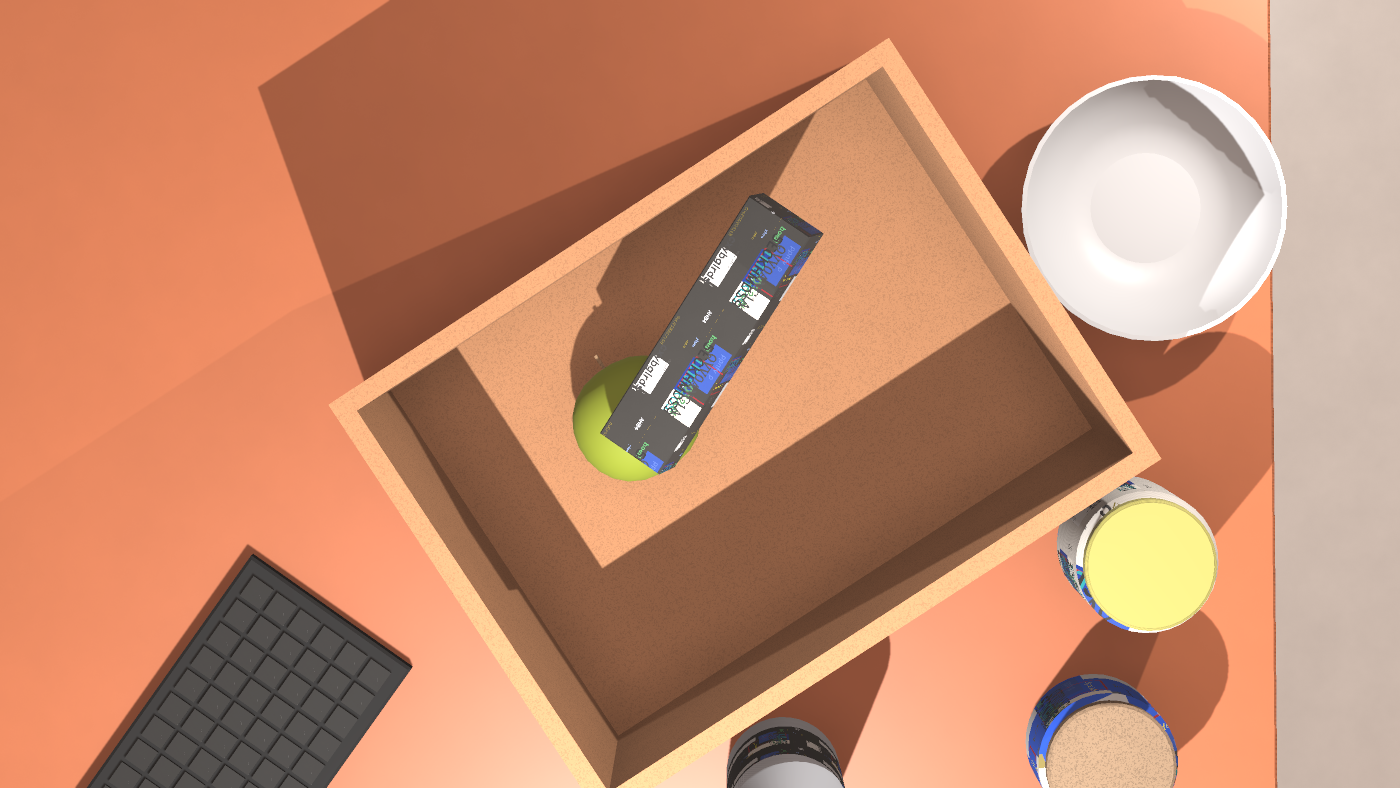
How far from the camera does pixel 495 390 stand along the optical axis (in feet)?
7.371

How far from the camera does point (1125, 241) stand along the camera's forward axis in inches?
88.16

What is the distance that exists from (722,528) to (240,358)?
0.339 meters

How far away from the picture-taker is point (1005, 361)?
2245 millimetres

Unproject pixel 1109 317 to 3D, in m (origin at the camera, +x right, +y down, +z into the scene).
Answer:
(0.267, -0.050, 2.211)

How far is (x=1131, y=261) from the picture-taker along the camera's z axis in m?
2.240

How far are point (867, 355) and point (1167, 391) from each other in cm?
20.1

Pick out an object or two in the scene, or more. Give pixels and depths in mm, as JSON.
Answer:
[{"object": "bowl", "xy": [1154, 207], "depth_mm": 2238}]

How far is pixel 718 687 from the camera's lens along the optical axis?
2181 mm

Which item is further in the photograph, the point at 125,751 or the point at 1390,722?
the point at 1390,722

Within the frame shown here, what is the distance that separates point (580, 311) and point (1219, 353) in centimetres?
42.4

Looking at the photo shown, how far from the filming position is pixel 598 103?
223.9 cm

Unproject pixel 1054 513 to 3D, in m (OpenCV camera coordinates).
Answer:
(0.213, 0.072, 2.033)

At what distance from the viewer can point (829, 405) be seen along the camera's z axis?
2.247 metres

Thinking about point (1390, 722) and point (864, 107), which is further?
point (1390, 722)

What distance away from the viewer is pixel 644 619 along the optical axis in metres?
2.255

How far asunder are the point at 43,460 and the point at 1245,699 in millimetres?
816

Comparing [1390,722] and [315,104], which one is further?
[1390,722]
